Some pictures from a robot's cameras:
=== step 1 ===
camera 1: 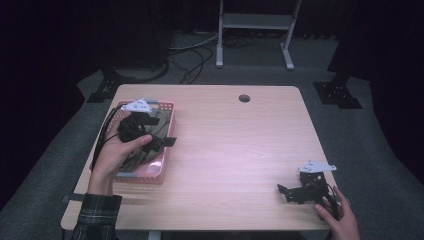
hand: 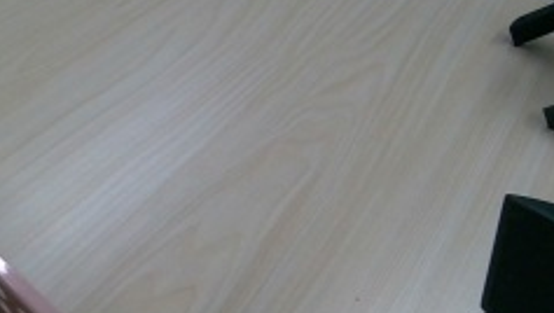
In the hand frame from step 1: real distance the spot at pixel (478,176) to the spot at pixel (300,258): 15.0 cm.
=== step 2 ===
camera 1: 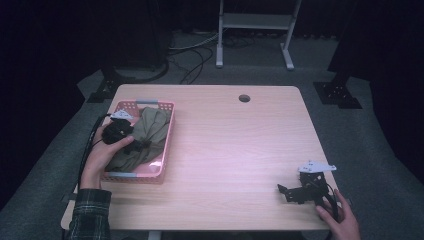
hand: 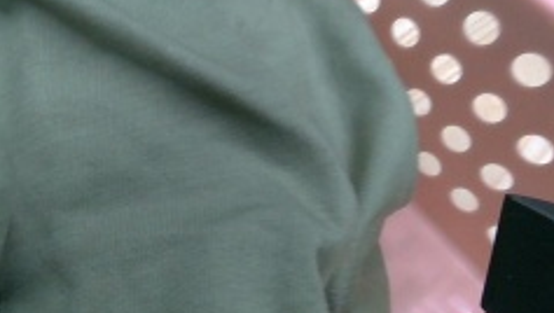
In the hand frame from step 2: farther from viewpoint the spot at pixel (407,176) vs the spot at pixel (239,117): The spot at pixel (407,176).
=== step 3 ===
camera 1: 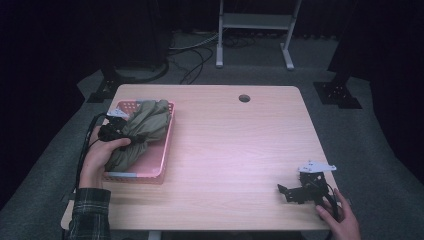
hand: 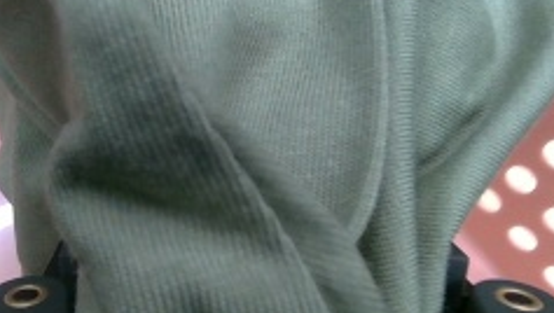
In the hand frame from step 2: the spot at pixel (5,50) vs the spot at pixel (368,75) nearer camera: The spot at pixel (5,50).
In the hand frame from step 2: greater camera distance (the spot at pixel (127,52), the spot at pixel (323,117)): The spot at pixel (323,117).
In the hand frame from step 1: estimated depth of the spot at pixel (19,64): 32.4 cm.
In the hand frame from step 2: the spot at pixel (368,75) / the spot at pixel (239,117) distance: 5.1 cm.
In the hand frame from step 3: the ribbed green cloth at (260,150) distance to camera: 6.4 cm.
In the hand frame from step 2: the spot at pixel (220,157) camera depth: 9.6 cm.
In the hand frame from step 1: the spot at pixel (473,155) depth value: 37.9 cm.
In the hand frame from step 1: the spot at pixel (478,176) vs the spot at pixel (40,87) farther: The spot at pixel (478,176).
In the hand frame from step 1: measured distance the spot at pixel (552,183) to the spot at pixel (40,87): 35.3 cm.
